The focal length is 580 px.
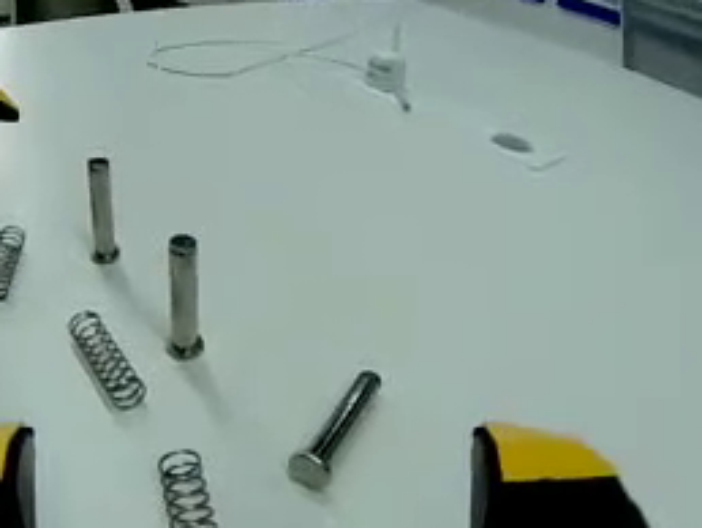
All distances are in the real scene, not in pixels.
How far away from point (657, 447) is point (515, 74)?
62.7 centimetres

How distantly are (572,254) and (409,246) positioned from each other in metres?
0.12

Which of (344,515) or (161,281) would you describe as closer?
(344,515)

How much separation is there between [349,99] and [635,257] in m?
0.33

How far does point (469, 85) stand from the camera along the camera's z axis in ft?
2.22

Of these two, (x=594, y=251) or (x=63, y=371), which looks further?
(x=594, y=251)

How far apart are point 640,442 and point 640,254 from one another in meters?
0.18

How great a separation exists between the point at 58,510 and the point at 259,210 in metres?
0.23

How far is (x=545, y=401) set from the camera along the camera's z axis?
0.837 ft

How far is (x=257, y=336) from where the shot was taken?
26.9 centimetres

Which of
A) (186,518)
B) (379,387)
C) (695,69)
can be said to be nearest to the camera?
(186,518)

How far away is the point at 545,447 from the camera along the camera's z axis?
0.10 metres

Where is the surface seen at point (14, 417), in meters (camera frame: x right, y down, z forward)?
(-0.131, 0.068, 0.199)

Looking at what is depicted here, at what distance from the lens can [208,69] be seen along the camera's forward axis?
23.98 inches

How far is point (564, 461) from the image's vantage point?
0.10 metres

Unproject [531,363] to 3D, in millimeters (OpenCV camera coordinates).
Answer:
(91, 52, 277)

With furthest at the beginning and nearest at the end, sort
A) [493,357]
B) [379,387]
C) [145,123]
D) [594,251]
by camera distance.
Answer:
[145,123], [594,251], [493,357], [379,387]

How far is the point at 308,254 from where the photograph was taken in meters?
0.33

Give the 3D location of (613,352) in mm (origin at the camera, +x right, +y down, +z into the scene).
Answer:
(143, 52, 288)

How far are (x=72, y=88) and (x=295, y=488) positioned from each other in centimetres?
48.4

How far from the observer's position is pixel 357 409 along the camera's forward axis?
0.742 ft

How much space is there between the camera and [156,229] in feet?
1.08

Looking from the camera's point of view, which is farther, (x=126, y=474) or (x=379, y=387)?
(x=379, y=387)
